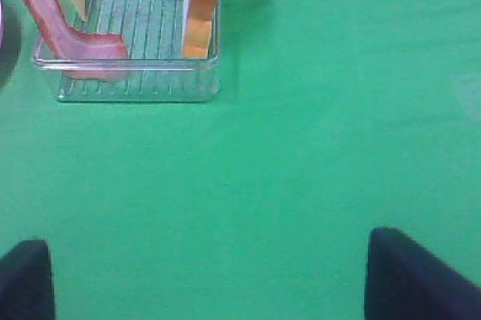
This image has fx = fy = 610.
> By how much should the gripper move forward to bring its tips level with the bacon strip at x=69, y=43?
In the gripper's forward direction, the gap from the tips to the bacon strip at x=69, y=43 measures 359 millimeters.
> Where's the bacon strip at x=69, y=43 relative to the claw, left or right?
Compared with the jaws, the bacon strip at x=69, y=43 is off to the left.
